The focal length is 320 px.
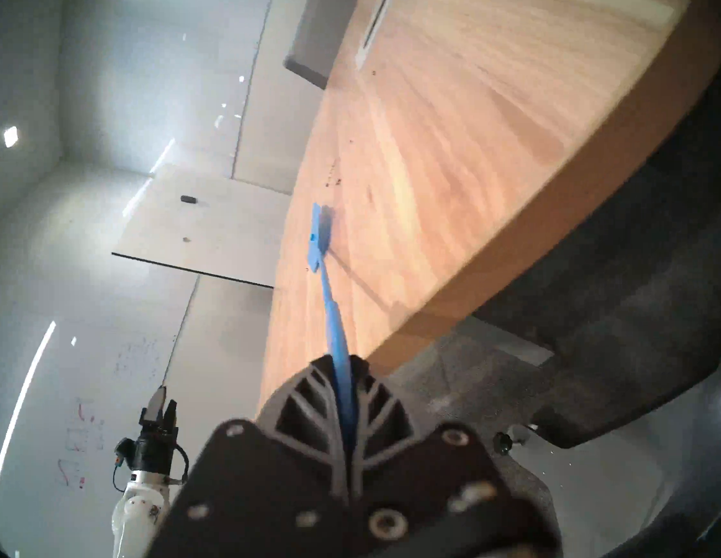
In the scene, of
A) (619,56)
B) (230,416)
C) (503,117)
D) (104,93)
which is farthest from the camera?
(104,93)

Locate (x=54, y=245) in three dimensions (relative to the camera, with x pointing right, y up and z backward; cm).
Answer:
(-246.3, 27.7, -206.4)

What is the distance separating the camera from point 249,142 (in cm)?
295.9

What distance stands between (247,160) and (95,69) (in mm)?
1669

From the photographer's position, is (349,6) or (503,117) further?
(349,6)

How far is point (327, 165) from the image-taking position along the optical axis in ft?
1.98

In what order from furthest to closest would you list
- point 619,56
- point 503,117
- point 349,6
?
point 349,6
point 503,117
point 619,56

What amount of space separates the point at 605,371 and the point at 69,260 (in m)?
3.21

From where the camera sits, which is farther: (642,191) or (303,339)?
(642,191)

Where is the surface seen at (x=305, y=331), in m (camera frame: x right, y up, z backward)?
(-0.080, -0.076, -0.450)

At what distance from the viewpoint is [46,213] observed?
7.200 ft

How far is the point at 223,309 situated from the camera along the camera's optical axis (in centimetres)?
242.1

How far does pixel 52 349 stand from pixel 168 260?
990 mm

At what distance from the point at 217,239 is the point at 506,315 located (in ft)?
7.26

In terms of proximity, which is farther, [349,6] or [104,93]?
[104,93]

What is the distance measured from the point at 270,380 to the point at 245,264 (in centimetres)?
192.1

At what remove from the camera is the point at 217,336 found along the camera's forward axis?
2.25 m

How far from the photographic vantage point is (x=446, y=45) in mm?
223

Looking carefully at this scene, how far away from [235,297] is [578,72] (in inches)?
106.04

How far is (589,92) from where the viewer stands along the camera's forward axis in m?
0.10

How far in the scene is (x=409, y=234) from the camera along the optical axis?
0.22 meters

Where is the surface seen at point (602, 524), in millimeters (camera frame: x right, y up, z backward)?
(514, -511, -511)

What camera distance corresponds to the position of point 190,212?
2503mm
